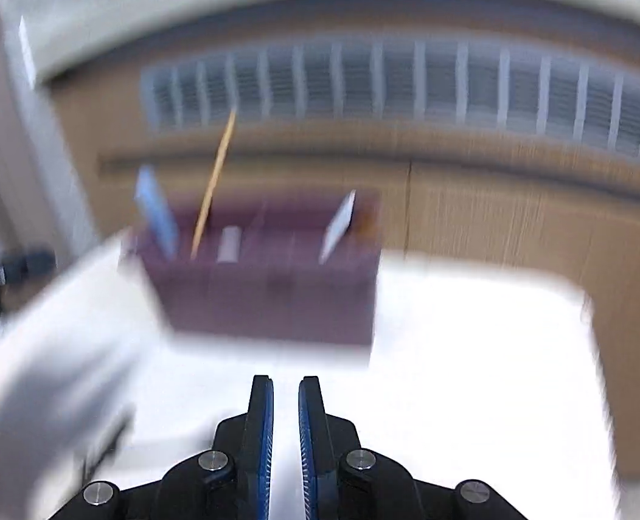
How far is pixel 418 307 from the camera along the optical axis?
326 millimetres

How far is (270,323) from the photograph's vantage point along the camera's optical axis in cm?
27.6

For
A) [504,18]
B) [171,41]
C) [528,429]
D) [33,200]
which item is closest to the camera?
[528,429]

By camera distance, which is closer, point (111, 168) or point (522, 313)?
point (522, 313)

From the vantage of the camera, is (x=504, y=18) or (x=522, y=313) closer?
(x=504, y=18)

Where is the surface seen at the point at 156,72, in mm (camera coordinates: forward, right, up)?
(363, -181, 220)

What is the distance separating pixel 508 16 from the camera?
0.234 m

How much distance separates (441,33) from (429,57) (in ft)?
0.083

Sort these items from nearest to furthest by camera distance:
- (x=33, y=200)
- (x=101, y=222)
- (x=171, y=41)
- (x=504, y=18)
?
(x=504, y=18), (x=171, y=41), (x=33, y=200), (x=101, y=222)

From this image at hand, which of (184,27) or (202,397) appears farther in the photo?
(184,27)

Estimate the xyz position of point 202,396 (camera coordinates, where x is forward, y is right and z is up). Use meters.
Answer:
(0.257, -0.087, -0.102)

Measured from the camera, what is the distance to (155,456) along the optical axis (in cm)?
21.1

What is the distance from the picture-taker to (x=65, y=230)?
0.492m

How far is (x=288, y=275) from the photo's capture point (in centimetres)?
24.3

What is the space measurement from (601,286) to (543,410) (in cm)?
19.3

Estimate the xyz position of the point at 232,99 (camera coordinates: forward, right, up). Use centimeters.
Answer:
(35.9, -8.8, 16.9)

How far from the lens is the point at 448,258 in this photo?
1.239 ft

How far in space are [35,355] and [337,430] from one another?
35.6 cm

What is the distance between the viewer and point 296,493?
190 mm

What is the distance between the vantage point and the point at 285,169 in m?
0.393

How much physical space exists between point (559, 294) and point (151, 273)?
14.80 inches

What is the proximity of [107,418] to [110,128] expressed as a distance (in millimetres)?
378

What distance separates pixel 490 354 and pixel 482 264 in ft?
0.403
